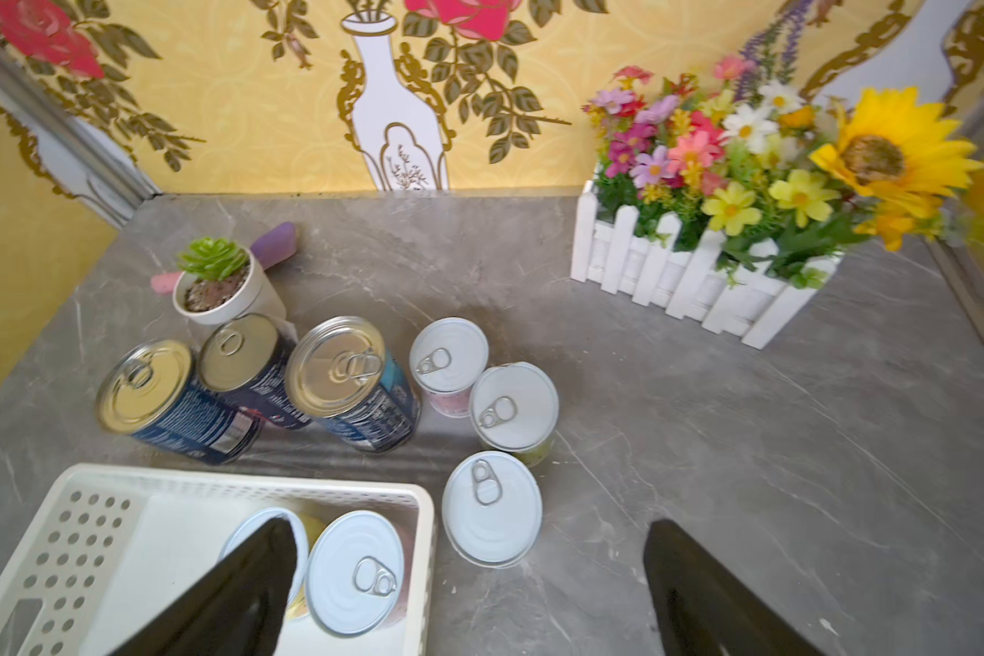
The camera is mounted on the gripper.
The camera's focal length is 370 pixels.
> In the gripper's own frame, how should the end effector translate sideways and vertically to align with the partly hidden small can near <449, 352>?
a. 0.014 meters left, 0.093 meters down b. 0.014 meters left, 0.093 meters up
a
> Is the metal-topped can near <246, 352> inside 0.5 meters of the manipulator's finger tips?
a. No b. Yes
b
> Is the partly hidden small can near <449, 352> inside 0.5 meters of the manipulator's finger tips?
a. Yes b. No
a
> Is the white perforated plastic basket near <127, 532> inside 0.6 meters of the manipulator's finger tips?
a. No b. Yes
b
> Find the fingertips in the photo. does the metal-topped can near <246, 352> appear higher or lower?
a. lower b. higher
b
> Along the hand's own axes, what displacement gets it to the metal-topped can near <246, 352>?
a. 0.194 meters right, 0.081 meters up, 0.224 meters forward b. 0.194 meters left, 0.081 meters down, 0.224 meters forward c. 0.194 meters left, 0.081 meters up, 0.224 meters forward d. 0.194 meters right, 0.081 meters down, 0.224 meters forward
b
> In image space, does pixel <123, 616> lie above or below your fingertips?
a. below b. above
a
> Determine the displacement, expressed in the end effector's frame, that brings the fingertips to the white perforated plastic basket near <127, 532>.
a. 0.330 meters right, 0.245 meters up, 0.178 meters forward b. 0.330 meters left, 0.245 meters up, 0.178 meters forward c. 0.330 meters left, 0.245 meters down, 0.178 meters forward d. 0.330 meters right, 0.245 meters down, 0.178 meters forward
c
